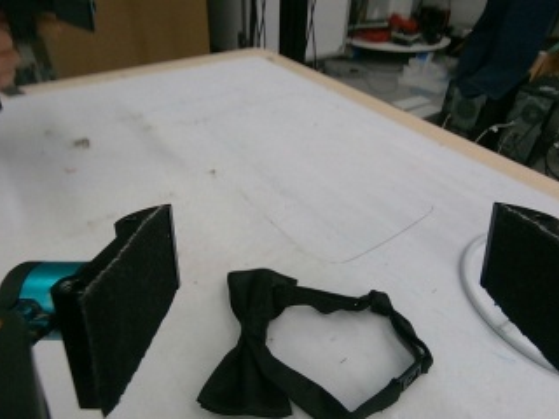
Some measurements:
What depth would a depth sensor at the camera report for the point at (544, 161)?
A. 10343 mm
B. 5606 mm
C. 1647 mm
D. 3038 mm
Answer: C
Given the point at (310, 379) and the point at (435, 25), return the one closer to the camera.
A. the point at (310, 379)
B. the point at (435, 25)
Answer: A
What is the distance between the camera and the point at (91, 180)?
A. 237 mm
B. 156 mm
C. 360 mm
Answer: C
Estimate how far the point at (435, 25) lies from the point at (91, 180) in the physical scene.
A. 3119 mm
B. 6557 mm
Answer: A
Please report the distance between the lens and the point at (455, 227).
A. 36 mm
B. 74 mm
C. 153 mm
D. 317 mm
Answer: D
Along the camera's depth axis, how much farther is the point at (299, 44) than the point at (308, 72)?
A. 1166 mm
B. 775 mm
Answer: B
What's the straight distance from the point at (544, 161) over to the point at (310, 379)?
A. 1033 mm
B. 1882 mm
C. 567 mm
D. 3428 mm
Answer: B
